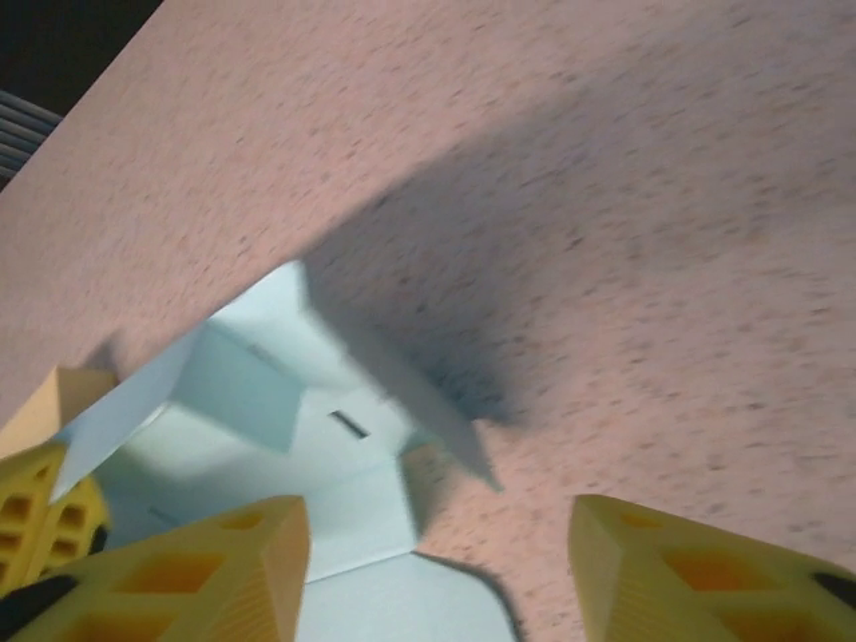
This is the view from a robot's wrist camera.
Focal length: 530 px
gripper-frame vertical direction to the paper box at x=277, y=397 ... down
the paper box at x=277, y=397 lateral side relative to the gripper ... left
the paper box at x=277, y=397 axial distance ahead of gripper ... 3.7 inches
